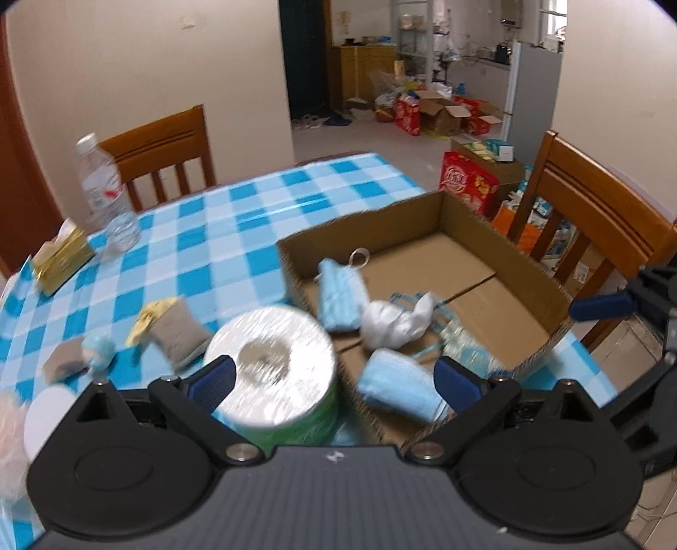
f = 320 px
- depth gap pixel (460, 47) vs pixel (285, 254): 304.5 cm
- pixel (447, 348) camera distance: 30.1 cm
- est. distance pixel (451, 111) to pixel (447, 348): 318.2 cm
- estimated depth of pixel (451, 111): 268.8 cm
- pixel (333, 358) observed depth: 22.6 cm
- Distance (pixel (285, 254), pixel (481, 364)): 23.6 cm
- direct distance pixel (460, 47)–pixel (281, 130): 357.3 cm
